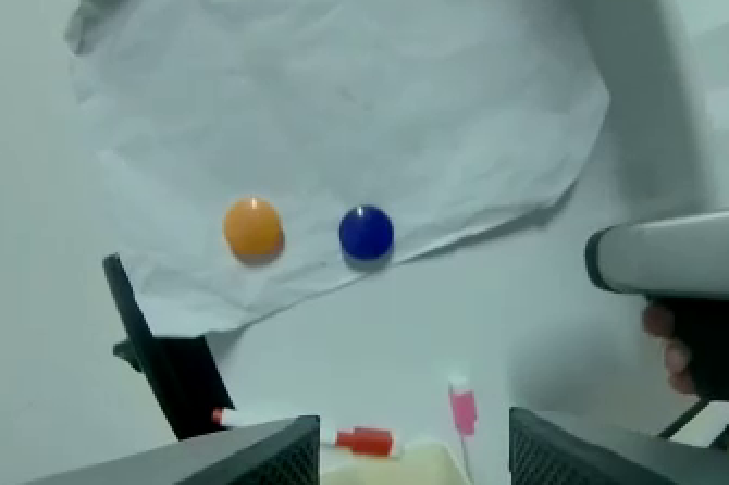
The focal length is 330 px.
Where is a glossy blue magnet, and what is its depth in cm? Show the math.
Pixel: (364, 233)
Endpoints: (366, 205), (366, 262)
Apparent size = 262 - 205 = 57 px
Actual size ≈ 3.0 cm
Depth = focal length × actual size / apparent size = 330 × 3.0 / 57 = 17.4 cm
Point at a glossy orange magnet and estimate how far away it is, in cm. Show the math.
Pixel: (253, 229)
Endpoints: (246, 198), (259, 260)
Apparent size = √((259 - 246)² + (260 - 198)²) = 63 px
Actual size ≈ 3.2 cm
Depth = focal length × actual size / apparent size = 330 × 3.2 / 63 = 16.8 cm
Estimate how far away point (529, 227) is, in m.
0.20
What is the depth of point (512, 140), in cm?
17.9
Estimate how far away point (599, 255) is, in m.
0.11
